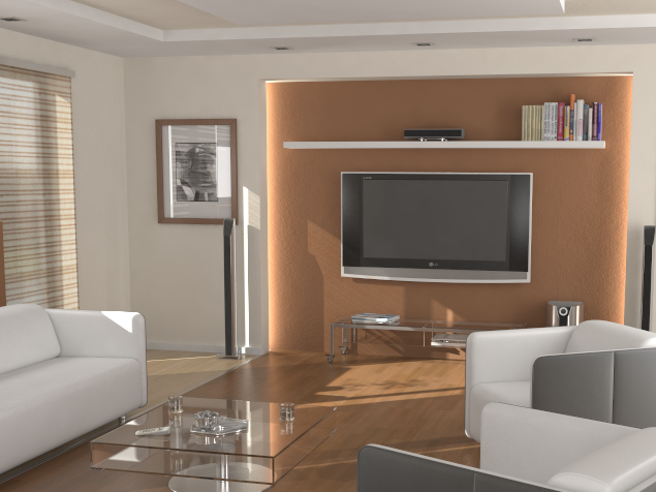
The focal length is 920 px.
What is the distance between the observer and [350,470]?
4.71m

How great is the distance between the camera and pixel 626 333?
15.6 ft

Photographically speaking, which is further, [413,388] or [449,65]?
[449,65]

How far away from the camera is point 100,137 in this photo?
7.75 meters

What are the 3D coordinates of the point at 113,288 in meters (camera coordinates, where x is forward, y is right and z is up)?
(7.95, -1.82, -0.37)

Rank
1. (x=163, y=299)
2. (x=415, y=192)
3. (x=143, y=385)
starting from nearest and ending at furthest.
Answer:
(x=143, y=385)
(x=415, y=192)
(x=163, y=299)

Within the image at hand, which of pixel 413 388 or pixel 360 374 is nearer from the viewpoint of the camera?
pixel 413 388

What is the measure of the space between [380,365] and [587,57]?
2888 mm

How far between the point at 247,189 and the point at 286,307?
1082mm

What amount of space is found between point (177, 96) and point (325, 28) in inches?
71.6

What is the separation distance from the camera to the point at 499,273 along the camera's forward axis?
7362 mm

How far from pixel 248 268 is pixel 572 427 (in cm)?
494

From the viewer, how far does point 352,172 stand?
768 centimetres

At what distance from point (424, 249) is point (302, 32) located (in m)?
2.01

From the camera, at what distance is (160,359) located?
7718 millimetres

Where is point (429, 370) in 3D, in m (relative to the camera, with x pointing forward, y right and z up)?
(7.16, 0.80, -0.98)

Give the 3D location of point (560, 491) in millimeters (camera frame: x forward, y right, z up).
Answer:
(2436, 634, -670)

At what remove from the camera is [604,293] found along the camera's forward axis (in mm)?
7188

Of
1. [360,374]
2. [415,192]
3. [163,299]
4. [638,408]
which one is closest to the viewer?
[638,408]

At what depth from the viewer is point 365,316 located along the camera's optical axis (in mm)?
7479

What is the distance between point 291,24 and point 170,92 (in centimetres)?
170

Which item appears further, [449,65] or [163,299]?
[163,299]

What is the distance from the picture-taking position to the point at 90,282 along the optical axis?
7.63 metres
